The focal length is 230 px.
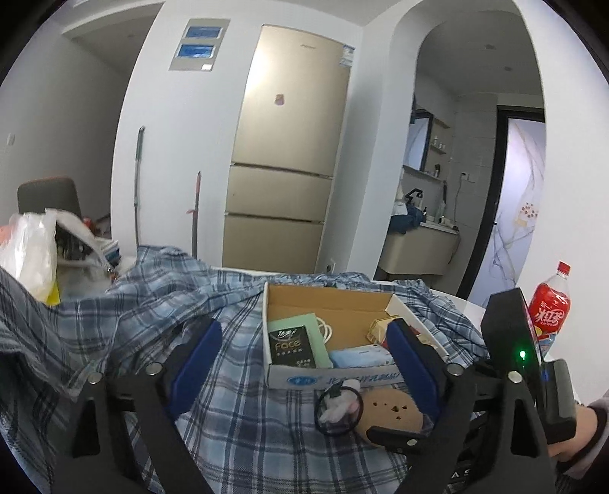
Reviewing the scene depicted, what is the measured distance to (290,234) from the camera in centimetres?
122.8

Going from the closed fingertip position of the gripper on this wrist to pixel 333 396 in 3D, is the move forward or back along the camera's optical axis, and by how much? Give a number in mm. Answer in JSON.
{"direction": "forward", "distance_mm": 70}

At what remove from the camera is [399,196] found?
1.449 metres

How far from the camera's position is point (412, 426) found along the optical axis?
174 millimetres

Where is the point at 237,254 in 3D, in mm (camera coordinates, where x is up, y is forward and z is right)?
(8, 1185, -351)

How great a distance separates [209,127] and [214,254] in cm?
92.1

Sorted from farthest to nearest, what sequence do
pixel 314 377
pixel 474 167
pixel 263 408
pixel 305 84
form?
pixel 474 167
pixel 305 84
pixel 314 377
pixel 263 408

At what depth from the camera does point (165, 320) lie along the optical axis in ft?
0.820

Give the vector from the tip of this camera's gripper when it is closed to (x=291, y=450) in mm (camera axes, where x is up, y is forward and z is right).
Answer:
(-137, 23, -12)

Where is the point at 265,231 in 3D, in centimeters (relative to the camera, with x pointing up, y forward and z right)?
(12.9, 118.3, -20.1)

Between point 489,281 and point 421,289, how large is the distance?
169.2 cm

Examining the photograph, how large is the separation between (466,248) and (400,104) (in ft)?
4.626

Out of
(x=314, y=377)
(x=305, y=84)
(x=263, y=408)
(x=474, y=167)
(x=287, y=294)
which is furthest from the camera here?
(x=474, y=167)

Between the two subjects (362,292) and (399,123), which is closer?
(362,292)

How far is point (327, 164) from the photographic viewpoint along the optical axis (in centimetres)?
114.2

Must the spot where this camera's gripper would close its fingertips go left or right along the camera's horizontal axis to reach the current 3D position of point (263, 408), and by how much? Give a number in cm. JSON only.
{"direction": "left", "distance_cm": 4.0}

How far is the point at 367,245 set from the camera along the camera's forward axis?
58.78 inches

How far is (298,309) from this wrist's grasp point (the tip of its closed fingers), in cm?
26.4

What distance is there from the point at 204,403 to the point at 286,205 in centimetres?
106.1

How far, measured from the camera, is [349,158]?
153.2 centimetres

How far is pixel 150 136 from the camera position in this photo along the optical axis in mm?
1196

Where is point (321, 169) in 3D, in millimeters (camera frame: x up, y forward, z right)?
(448, 1145, 88)

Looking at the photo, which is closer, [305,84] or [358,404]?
[358,404]

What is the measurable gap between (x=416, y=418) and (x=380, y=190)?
137.0 centimetres

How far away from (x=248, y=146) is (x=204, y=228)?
0.786 m

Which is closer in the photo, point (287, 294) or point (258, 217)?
point (287, 294)

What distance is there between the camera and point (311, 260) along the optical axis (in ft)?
4.324
